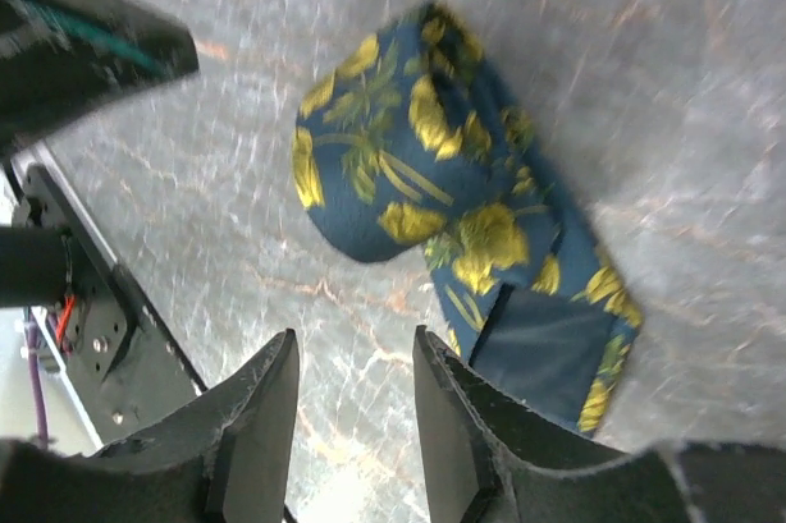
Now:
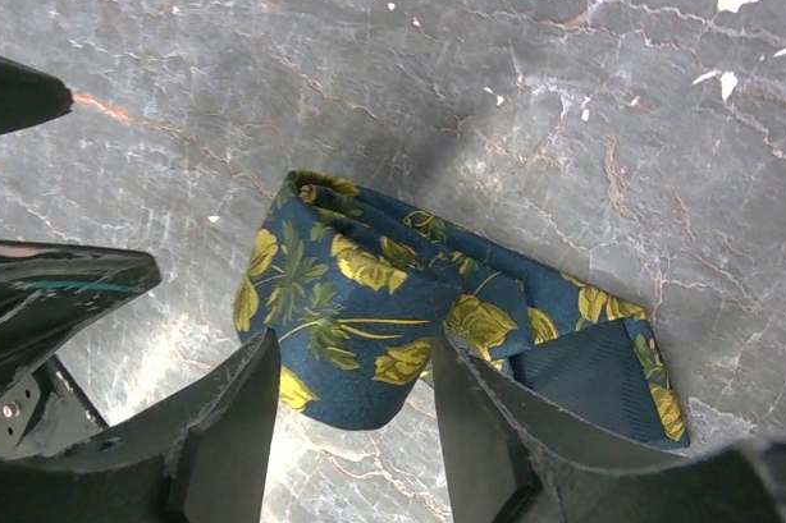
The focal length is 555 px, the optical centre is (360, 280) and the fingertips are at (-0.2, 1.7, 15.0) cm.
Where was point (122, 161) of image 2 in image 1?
[217, 94]
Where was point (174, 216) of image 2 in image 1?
[261, 138]
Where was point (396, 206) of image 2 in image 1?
[504, 93]
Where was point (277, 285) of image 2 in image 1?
[352, 91]
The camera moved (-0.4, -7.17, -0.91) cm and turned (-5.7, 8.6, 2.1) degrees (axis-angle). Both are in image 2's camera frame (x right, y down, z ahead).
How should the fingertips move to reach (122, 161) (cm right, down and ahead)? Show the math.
In image 1: (217, 94)
Lens distortion: small
Without the rotation = (217, 94) rotated by (5.7, -8.6, -2.1) degrees = (107, 25)
Shift in y = 25 - 161 = -136 px
Pixels from centre = 25 - 280 = -255 px
Depth = (focal length * move down - pixels from centre * move ahead) / shift = (555 * (-7.17) - (-255) * (-0.91)) / (-136) = (-3979.35 - 232.05) / (-136) = -4211.4 / (-136) = 31.0 cm
Right of the camera = (x - centre x) * depth / focal length = (122 - 360) * 31.0 / 555 = -13.3 cm
Down from the camera = (y - centre y) * depth / focal length = (161 - 280) * 31.0 / 555 = -6.6 cm
Offset = (right, down, depth) - fingertips = (-13.3, -6.6, 31.0) - (-0.2, 1.7, 15.0) = (-13.1, -8.3, 16.0) cm
Would the fingertips close on that exact spot? no
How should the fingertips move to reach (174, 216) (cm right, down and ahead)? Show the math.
In image 1: (261, 138)
Lens distortion: small
Without the rotation = (261, 138) rotated by (5.7, -8.6, -2.1) degrees = (161, 76)
Shift in y = 76 - 216 = -140 px
Pixels from centre = 76 - 280 = -204 px
Depth = (focal length * move down - pixels from centre * move ahead) / shift = (555 * (-7.17) - (-204) * (-0.91)) / (-140) = (-3979.35 - 185.64) / (-140) = -4164.99 / (-140) = 29.7 cm
Right of the camera = (x - centre x) * depth / focal length = (174 - 360) * 29.7 / 555 = -10.0 cm
Down from the camera = (y - centre y) * depth / focal length = (216 - 280) * 29.7 / 555 = -3.4 cm
Offset = (right, down, depth) - fingertips = (-10.0, -3.4, 29.7) - (-0.2, 1.7, 15.0) = (-9.8, -5.1, 14.7) cm
Would the fingertips close on that exact spot? no
